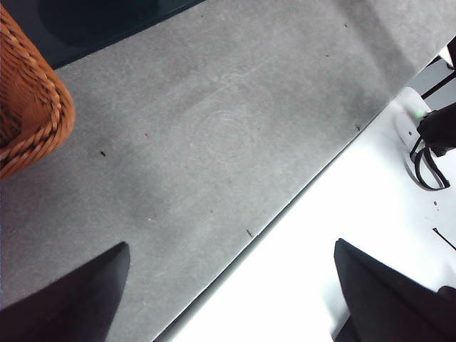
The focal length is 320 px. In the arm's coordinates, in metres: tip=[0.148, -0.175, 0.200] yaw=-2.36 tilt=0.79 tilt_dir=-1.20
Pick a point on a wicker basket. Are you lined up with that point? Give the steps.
Wicker basket: pixel (37, 107)
Going straight down, the gripper lands at: (157, 272)
Offset right in the picture ≈ -0.102 m
Offset up in the picture ≈ 0.109 m
Picture right, in the arm's axes = (cos(yaw), sin(yaw)) = (cos(-2.36), sin(-2.36)) = (-0.710, -0.704)
Picture up, in the arm's axes = (-sin(yaw), cos(yaw)) = (0.704, -0.710)
Move = offset right * picture right + offset up * picture up = -0.102 * (-0.710, -0.704) + 0.109 * (0.704, -0.710) = (0.149, -0.006) m
Goal = tip + move = (0.148, -0.175) + (0.149, -0.006) = (0.297, -0.181) m
Length of the move = sqrt(0.149^2 + (-0.006)^2) = 0.149 m
Lined up (within 0.02 m)? 0.149 >= 0.02, so no
